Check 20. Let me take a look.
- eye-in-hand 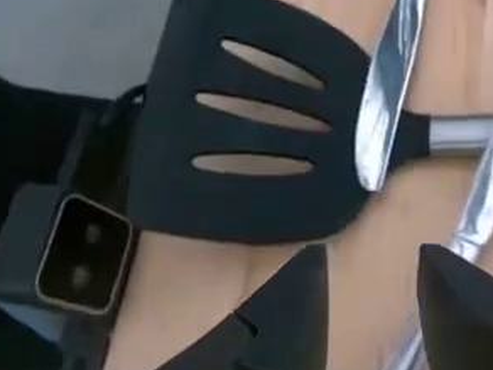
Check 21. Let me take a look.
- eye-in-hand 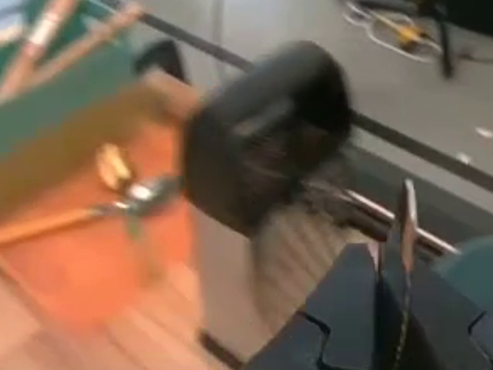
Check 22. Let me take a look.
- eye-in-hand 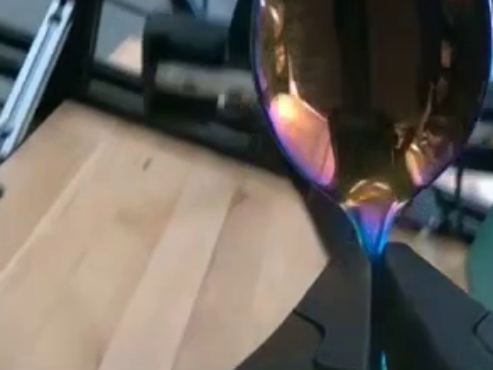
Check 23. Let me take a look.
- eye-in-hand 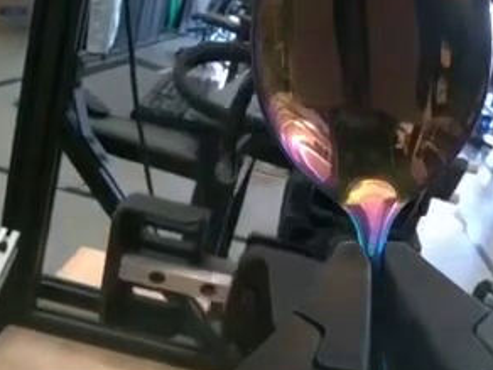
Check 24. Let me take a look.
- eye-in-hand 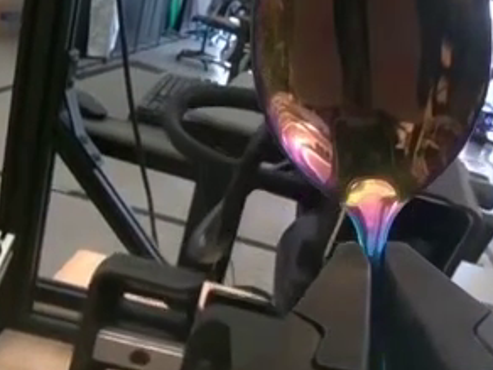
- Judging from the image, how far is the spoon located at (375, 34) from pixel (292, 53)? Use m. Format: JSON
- {"result_m": 0.017}
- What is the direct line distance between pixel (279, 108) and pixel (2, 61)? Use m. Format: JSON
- {"result_m": 5.139}
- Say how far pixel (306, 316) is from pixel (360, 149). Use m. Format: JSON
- {"result_m": 0.044}
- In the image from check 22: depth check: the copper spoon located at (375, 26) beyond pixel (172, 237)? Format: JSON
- {"result": false}
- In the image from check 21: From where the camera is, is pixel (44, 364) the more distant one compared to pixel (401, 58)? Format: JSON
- {"result": false}
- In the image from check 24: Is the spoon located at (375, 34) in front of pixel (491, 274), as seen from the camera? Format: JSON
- {"result": true}
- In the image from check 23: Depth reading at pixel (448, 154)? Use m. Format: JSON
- {"result_m": 0.107}
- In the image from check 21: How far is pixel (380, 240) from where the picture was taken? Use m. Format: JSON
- {"result_m": 0.519}
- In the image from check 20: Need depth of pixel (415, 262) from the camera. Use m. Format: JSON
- {"result_m": 0.215}
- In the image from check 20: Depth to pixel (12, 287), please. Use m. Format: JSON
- {"result_m": 0.216}
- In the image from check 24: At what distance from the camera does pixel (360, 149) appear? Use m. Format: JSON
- {"result_m": 0.107}
